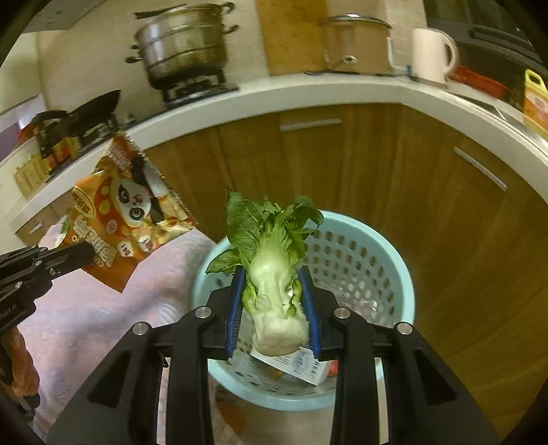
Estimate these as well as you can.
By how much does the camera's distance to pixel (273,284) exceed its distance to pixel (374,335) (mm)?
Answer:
39 millimetres
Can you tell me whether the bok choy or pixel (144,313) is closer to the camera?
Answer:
The bok choy
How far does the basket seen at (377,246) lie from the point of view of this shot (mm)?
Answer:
257 millimetres
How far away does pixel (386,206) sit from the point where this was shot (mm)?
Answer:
642 millimetres
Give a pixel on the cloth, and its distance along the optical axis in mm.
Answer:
(120,318), 164 millimetres
